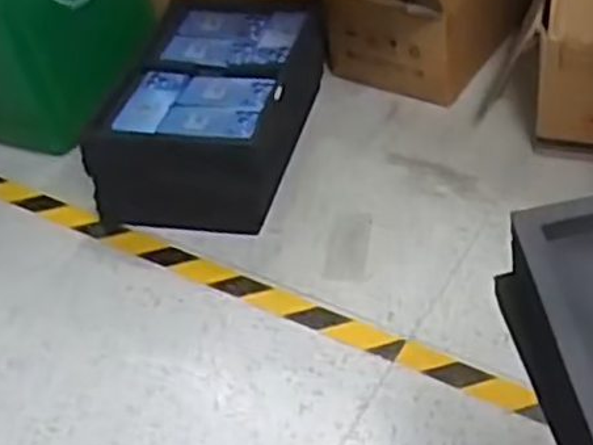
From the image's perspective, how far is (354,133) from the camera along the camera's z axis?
1.679m

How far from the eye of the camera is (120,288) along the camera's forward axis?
145.5 cm

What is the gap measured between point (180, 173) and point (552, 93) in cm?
65.2

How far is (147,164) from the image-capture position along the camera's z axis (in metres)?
1.487

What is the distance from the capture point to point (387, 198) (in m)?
1.549

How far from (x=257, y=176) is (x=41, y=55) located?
472mm

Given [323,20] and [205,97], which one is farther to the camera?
[323,20]

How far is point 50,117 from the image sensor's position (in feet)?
5.546

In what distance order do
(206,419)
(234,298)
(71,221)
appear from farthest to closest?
(71,221) > (234,298) > (206,419)

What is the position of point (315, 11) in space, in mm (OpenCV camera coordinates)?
(39, -424, 1724)

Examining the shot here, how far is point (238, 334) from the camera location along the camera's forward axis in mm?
1354

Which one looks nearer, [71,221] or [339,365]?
[339,365]

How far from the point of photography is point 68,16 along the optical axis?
1.561 meters

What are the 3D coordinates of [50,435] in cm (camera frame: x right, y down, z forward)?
(-32.8, 28.8, 126.1)

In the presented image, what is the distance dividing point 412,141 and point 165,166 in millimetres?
473

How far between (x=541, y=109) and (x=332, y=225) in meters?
0.426

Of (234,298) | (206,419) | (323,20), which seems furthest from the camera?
(323,20)

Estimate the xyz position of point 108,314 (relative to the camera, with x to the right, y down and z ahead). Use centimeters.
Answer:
(-28.7, 14.2, 141.8)

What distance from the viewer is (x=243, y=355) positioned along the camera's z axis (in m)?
1.326

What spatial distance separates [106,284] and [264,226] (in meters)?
0.267

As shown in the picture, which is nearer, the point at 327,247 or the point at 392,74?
the point at 327,247

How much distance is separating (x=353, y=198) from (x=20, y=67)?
0.635 meters

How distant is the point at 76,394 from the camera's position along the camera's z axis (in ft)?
4.277
